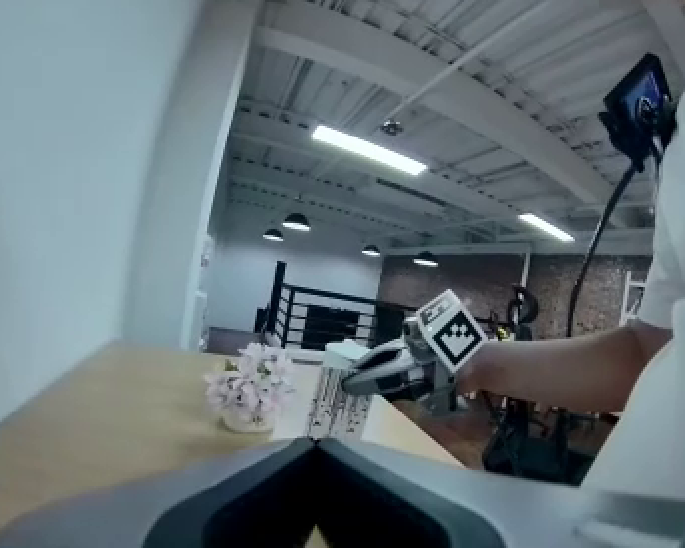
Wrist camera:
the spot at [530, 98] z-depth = 227 cm.
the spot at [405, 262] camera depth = 466 cm.
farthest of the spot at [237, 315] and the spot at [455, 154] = The spot at [237, 315].
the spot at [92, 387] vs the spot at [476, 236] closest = The spot at [92, 387].
